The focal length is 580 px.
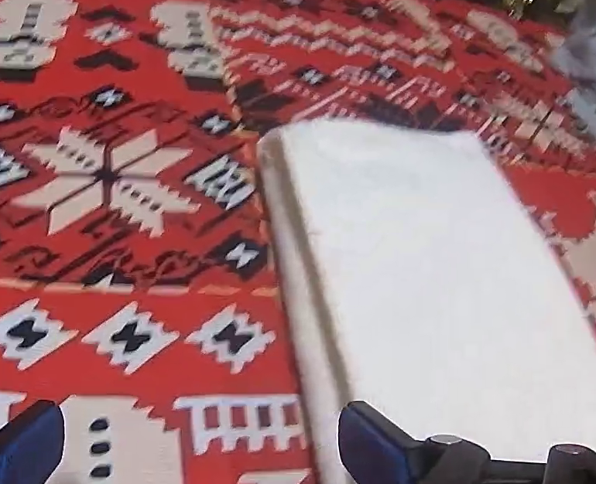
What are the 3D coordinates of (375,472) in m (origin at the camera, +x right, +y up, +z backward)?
(0.018, -0.051, -0.121)

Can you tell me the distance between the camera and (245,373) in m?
0.236

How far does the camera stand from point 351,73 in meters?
0.438

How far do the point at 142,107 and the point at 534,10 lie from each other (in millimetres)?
1461

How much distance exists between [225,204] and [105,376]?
0.118 m

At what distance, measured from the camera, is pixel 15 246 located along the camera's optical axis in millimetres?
241

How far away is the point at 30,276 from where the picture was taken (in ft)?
0.767

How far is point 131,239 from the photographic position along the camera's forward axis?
26.6cm

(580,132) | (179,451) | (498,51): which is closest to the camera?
(179,451)

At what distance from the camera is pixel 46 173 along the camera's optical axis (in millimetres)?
279

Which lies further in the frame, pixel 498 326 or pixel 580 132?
pixel 580 132

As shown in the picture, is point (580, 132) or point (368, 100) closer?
point (368, 100)

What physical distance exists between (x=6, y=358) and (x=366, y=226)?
160 mm

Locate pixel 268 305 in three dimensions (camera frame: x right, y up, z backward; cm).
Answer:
(-1.4, -2.9, -26.4)

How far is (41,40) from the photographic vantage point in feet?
1.199

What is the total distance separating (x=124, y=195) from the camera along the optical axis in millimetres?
284

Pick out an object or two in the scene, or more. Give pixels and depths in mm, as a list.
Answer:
- white garment (430, 272): 242 mm

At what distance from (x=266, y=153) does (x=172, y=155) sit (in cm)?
5.8
